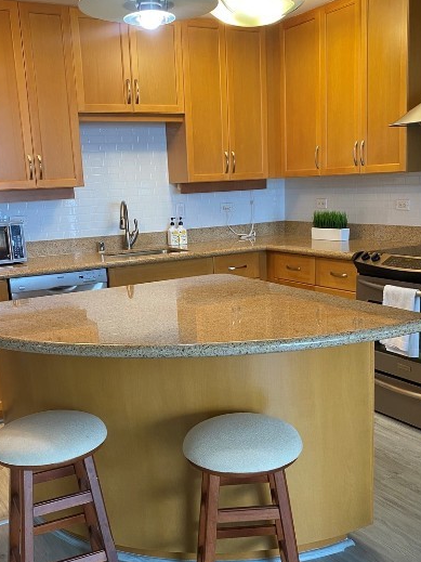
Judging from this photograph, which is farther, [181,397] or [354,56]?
[354,56]

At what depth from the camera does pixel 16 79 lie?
387 cm

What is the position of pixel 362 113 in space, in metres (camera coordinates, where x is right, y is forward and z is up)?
(0.96, 4.02, 1.06)

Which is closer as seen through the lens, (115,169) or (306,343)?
(306,343)

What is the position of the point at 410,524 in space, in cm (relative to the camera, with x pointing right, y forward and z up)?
(82, 246, -99)

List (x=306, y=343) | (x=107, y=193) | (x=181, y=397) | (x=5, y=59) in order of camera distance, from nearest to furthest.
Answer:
(x=306, y=343), (x=181, y=397), (x=5, y=59), (x=107, y=193)

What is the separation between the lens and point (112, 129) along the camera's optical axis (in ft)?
14.8

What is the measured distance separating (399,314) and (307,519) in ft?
2.66

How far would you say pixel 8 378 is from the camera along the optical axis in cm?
239

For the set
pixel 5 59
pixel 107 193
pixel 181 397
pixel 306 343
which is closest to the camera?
pixel 306 343

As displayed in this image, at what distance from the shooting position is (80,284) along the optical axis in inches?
153

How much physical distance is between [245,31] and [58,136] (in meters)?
1.60

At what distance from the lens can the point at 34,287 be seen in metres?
3.75

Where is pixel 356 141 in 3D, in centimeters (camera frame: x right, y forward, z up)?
(95, 409, 90)

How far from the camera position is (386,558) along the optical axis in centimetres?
223

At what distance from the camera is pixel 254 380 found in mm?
2059

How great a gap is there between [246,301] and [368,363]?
19.1 inches

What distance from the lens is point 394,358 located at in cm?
349

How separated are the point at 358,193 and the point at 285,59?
113cm

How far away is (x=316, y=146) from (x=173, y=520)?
3.06 m

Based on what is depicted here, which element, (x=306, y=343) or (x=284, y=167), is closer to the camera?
(x=306, y=343)

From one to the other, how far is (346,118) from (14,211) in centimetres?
230

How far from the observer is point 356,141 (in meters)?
4.09
